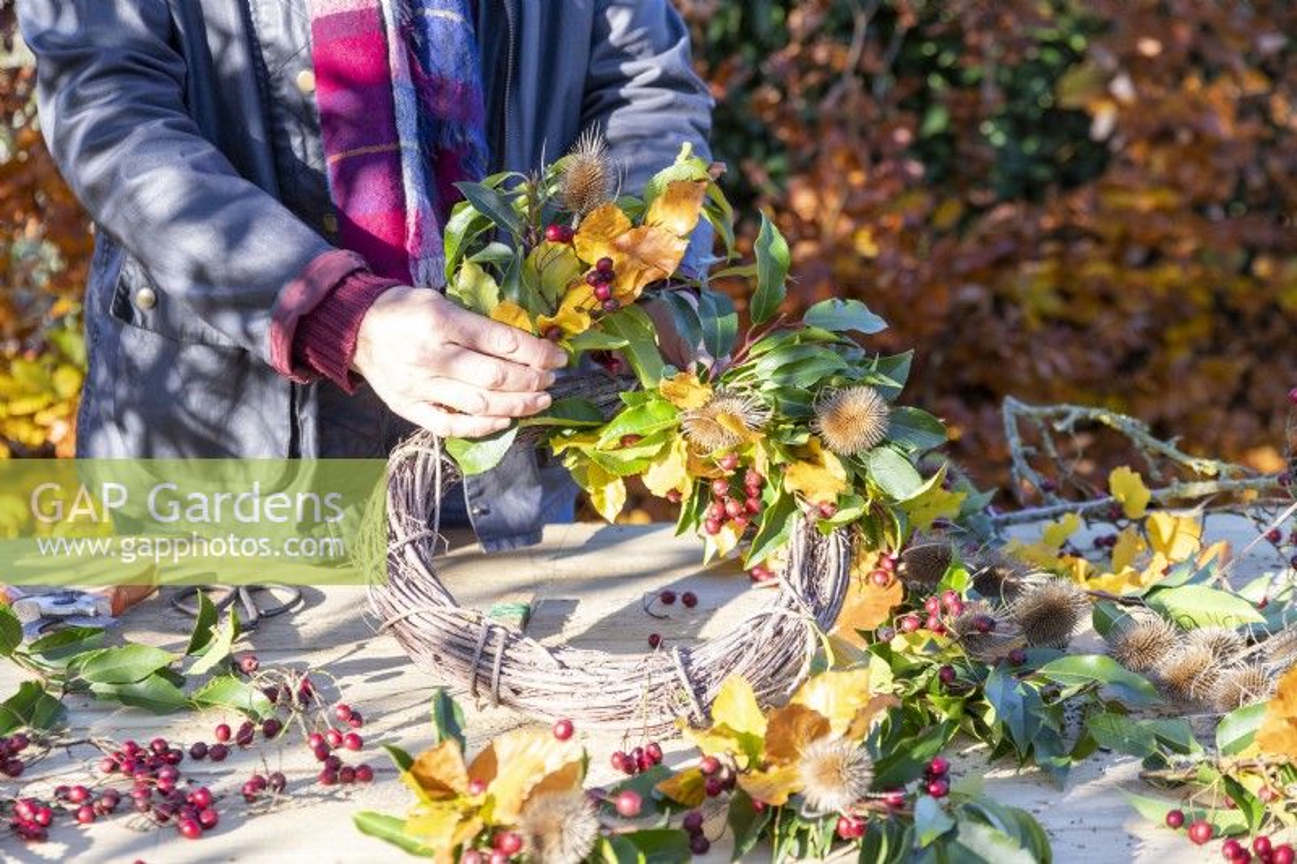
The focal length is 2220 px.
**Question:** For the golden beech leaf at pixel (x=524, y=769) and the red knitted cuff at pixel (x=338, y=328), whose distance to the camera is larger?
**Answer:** red knitted cuff

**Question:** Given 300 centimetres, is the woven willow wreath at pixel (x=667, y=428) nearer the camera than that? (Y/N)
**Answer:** Y

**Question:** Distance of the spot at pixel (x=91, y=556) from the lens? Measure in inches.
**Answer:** 71.3

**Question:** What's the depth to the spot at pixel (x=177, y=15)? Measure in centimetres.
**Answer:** 171.8

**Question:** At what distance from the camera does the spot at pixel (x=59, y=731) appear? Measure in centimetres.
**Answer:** 149.7

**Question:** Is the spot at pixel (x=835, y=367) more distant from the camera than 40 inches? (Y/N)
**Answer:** Y

